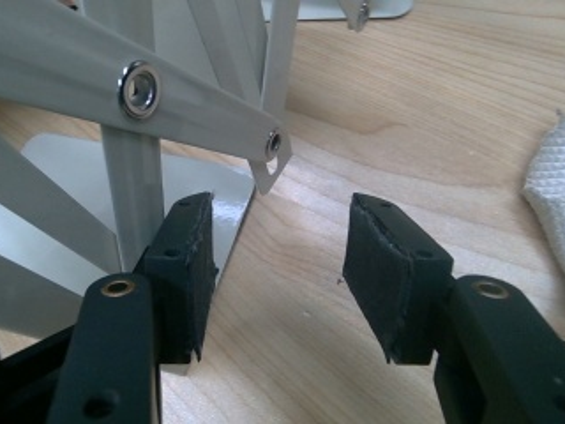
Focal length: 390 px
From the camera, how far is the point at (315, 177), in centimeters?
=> 16.4
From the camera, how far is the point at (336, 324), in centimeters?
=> 13.6
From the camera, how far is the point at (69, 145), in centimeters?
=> 19.5
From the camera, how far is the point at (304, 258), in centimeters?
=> 14.8
